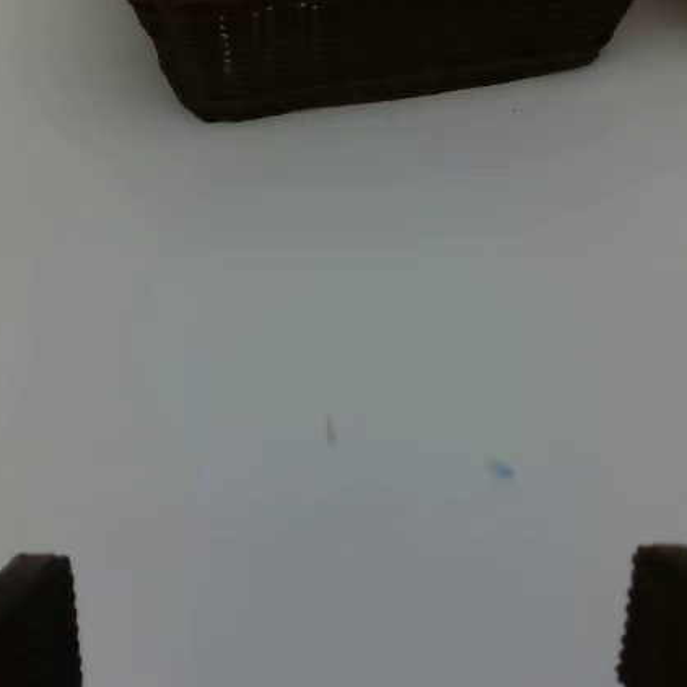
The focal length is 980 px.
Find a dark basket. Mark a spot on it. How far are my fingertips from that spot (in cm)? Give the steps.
Where the fingertips would meet: pixel (350, 582), depth ≈ 12.4 cm
Dark basket: pixel (370, 21), depth ≈ 48.7 cm
Forward = object depth − fingertip depth = 48.7 − 12.4 = 36.3 cm
Right of the fingertips ≈ 2.0 cm
Down from the fingertips ≈ -18.7 cm
Distance = √(forward² + right² + down²) = √(36.3² + 2.0² + (-18.7)²) = 40.9 cm
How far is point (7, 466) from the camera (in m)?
0.41
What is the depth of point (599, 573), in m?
0.39
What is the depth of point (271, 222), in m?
0.50
